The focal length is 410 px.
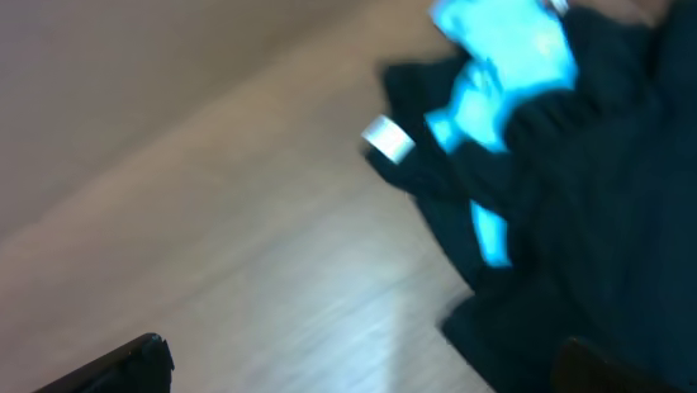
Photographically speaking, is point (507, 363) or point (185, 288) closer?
point (507, 363)

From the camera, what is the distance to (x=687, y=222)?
263 millimetres

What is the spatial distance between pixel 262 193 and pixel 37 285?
0.236 metres

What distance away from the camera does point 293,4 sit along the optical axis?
0.392 metres

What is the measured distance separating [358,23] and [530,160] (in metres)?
0.223

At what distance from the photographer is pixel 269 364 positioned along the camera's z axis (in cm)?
32.9

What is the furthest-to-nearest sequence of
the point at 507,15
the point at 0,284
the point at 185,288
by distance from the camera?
1. the point at 0,284
2. the point at 185,288
3. the point at 507,15

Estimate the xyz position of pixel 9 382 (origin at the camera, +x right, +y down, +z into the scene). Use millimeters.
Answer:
(-303, 166, 370)

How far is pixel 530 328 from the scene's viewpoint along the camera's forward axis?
280mm

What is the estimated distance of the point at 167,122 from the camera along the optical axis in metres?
0.419

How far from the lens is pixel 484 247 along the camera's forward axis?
31.1cm

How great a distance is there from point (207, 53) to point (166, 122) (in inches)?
3.37

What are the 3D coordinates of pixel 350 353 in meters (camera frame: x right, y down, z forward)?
(0.002, 0.123, 0.319)

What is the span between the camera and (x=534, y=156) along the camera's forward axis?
0.963 ft

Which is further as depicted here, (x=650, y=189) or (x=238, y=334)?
(x=238, y=334)

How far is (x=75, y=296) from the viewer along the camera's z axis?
0.383m

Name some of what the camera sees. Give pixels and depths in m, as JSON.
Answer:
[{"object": "small white tag", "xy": [390, 140], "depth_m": 0.344}]

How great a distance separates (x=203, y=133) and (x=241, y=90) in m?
0.057
